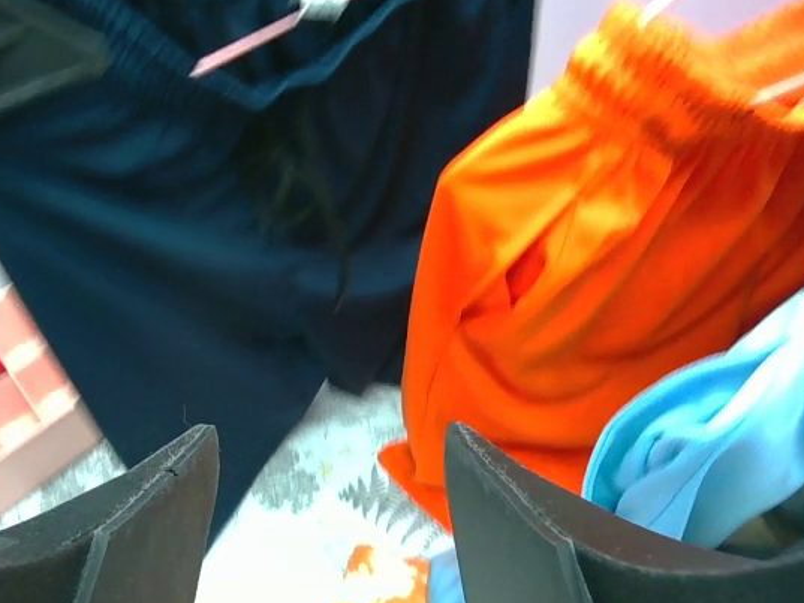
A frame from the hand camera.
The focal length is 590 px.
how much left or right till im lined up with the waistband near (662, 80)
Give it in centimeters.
right by 14.3 cm
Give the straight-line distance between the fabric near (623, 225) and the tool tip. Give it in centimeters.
22.8 cm
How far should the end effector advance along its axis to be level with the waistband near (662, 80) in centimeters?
17.7 cm
